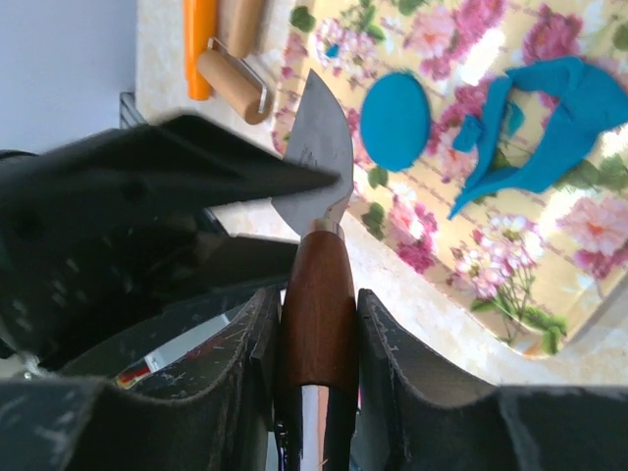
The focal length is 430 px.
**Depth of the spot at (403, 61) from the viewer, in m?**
That's 0.282 m.

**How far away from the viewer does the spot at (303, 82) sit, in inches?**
It's roughly 14.7 in from the lens.

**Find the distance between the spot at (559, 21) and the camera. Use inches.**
The spot at (559, 21) sits about 8.1 in away.

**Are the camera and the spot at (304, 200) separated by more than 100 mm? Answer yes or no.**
yes

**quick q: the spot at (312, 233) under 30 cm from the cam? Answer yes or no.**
yes

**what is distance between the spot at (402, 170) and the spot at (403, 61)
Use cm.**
Close to 7.3 cm.

